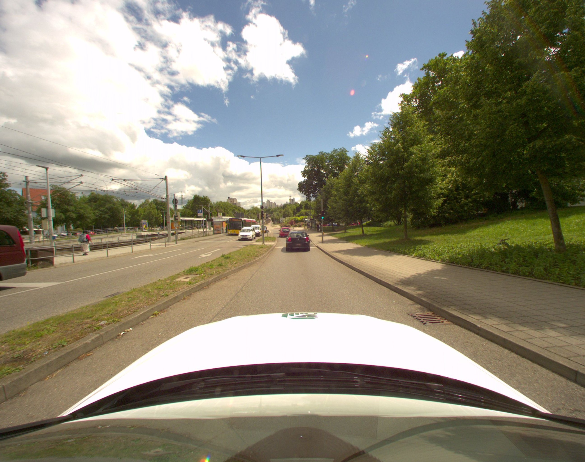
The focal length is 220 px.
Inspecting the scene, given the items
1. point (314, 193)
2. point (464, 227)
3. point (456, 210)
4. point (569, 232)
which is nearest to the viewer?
point (569, 232)

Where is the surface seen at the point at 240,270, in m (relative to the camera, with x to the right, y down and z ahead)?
(-2.14, 1.56, 8.37)

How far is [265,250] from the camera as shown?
48.5ft

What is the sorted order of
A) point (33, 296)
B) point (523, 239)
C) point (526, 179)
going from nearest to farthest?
point (33, 296) → point (526, 179) → point (523, 239)

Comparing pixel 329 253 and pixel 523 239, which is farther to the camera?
pixel 329 253

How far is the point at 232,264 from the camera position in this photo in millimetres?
9057

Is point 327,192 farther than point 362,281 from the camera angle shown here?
Yes

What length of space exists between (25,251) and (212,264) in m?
5.29

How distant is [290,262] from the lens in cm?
1041

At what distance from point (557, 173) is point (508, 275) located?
4.16m

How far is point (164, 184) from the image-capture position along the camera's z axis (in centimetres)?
2252

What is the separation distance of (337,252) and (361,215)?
10955 mm

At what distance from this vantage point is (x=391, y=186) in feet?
45.4

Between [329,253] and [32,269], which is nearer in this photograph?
[32,269]

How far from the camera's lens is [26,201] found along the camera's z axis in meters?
26.5

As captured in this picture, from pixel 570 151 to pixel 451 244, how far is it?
15.7 feet

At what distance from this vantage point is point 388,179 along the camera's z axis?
46.5 feet

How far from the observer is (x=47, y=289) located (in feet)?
20.3

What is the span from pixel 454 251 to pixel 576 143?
451cm

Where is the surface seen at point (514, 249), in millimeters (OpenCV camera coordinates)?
(7389, 653, 7425)

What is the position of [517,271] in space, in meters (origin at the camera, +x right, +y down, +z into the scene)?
(6.04, 1.13, 5.99)

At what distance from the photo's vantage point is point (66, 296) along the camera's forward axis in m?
5.52

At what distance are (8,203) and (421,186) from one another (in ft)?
138
